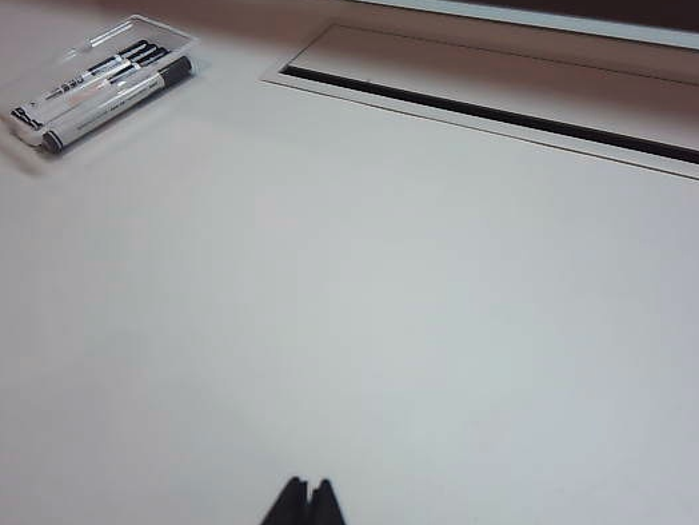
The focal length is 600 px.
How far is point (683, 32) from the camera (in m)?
0.491
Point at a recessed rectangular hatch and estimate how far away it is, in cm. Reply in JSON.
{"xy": [576, 103], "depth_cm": 46.6}
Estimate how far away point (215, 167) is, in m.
0.468
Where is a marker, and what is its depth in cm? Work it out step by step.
Position in the image: (72, 130)
Edges: (46, 144), (189, 61)
Span in the image = sqrt((189 - 46)**2 + (144 - 61)**2) = 165 px
Physical span ~ 14.5 cm
Distance = focal length * physical span / span in the image = 600 * 14.5 / 165 = 52.7 cm
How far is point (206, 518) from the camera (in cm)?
28.5
